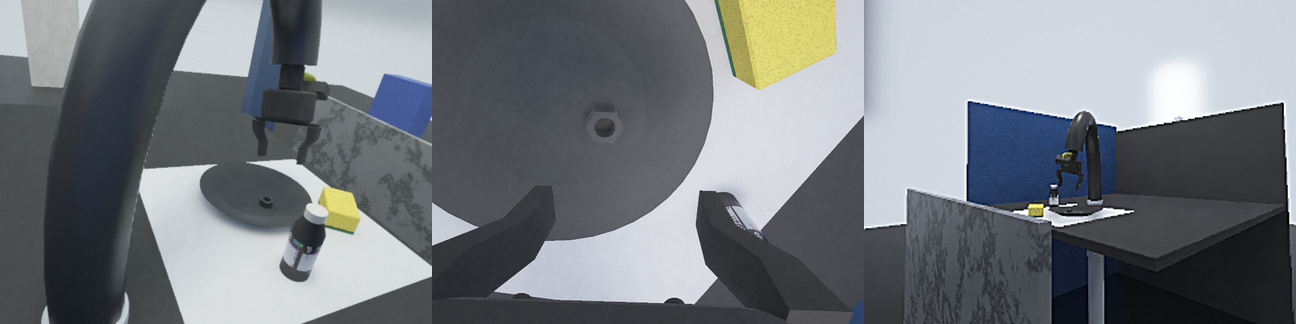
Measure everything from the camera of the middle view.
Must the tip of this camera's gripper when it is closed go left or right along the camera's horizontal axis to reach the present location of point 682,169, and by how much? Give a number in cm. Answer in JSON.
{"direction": "right", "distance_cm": 4.2}

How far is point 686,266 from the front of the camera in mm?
349

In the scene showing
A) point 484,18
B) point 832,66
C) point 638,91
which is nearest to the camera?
point 484,18

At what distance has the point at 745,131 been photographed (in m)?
0.261

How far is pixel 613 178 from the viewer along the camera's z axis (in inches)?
9.91

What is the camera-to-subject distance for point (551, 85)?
0.663 ft

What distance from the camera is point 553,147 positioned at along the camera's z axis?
0.744 ft

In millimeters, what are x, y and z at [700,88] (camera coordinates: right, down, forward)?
(40, -56, 210)

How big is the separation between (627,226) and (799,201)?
0.205m

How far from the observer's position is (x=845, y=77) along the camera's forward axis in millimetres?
252

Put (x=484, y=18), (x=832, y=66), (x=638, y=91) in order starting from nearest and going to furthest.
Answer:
(x=484, y=18)
(x=638, y=91)
(x=832, y=66)

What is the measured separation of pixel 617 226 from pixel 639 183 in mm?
48

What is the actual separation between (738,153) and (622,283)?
0.210 meters

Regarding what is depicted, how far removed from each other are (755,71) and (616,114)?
10.3 centimetres

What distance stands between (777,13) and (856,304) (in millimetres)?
573

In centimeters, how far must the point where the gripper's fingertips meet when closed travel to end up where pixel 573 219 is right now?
13.6

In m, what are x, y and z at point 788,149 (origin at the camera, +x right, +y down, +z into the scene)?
(0.143, -0.013, 0.283)

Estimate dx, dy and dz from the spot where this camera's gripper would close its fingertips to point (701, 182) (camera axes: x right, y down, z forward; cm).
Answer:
(6.6, -0.1, 14.7)

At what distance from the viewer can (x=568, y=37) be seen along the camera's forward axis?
188 millimetres

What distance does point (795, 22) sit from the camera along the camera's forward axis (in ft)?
0.580

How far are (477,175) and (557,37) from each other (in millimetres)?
126

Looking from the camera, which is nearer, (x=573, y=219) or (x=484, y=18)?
(x=484, y=18)

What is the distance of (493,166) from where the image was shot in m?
0.224

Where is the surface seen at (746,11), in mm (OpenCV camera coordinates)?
(59, -91, 168)

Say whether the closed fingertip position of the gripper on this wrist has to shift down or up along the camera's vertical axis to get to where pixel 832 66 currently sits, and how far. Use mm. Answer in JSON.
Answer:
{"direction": "up", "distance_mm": 106}

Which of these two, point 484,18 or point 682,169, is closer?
point 484,18
